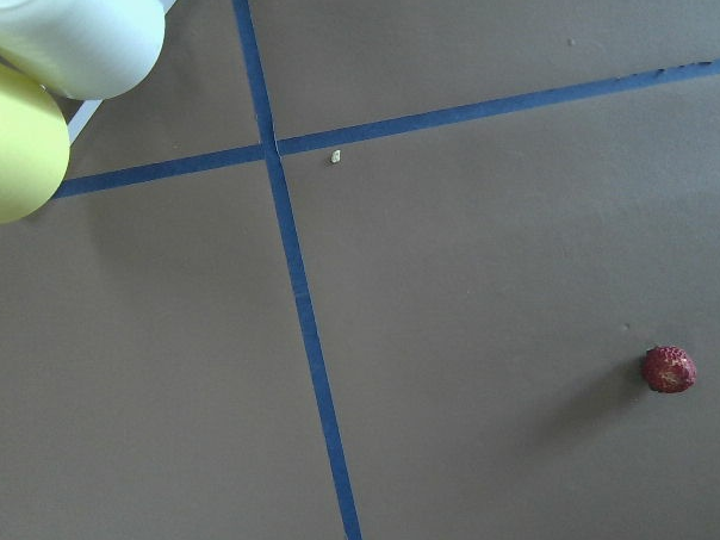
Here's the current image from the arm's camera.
**Question:** what depth is point (570,285) at
**Answer:** about 364 millimetres

**Question:** So how far away from us is point (360,359) in this picture?
**Answer:** about 353 millimetres

**Question:** Report the depth value at point (2,310).
**Answer:** about 333 millimetres

